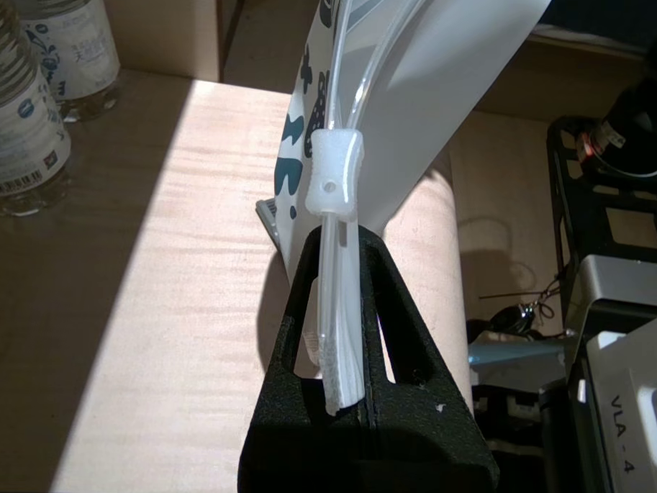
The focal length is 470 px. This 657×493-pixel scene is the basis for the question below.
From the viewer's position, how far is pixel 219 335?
254mm

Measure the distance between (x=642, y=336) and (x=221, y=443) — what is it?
341 millimetres

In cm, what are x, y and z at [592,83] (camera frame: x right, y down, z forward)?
(74.4, -46.1, 136.2)

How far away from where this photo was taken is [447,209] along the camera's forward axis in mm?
326

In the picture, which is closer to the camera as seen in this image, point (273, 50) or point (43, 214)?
point (43, 214)

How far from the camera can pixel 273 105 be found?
35.5 cm

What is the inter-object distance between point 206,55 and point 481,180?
1.129m

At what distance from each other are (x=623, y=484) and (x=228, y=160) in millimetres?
381

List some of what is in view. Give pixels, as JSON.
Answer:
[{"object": "white slider", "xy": [332, 173]}]

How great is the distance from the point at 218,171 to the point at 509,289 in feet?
3.294

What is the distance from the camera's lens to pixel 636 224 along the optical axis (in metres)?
0.525

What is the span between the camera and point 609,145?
528mm

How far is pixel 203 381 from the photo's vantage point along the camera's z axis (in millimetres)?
239

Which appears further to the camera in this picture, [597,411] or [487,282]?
[487,282]

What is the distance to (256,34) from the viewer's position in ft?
5.029

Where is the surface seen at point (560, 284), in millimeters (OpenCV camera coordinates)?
(248, 41, 513)

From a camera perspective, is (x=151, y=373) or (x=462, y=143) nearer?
(x=151, y=373)

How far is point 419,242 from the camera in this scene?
300 mm
